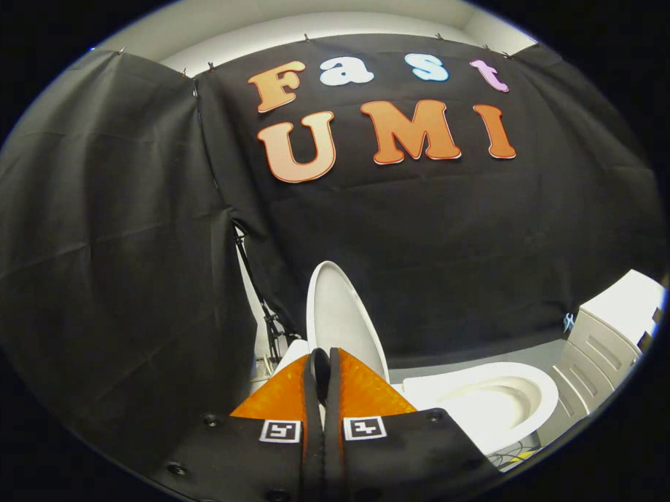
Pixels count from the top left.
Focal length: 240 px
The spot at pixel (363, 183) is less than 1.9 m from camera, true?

Yes.

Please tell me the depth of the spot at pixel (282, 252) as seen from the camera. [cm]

120.8 cm.

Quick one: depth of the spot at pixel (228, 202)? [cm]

101.6 cm.

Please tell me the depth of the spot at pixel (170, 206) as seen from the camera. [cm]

72.9 cm.

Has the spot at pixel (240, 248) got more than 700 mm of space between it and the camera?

Yes.

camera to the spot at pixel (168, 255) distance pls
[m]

0.703 m.

